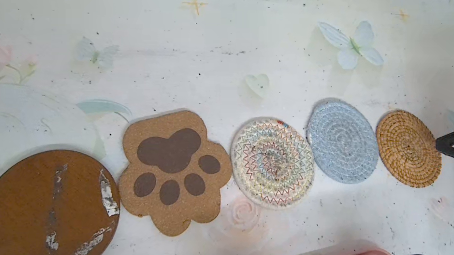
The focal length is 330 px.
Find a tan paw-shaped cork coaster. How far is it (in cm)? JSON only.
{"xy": [179, 169], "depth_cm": 34.7}
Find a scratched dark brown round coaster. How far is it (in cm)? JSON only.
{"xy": [50, 211], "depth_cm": 29.1}
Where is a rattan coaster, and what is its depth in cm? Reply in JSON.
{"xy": [411, 157], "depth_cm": 46.1}
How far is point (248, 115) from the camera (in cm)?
40.8
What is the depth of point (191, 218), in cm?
33.2
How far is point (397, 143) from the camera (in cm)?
46.2
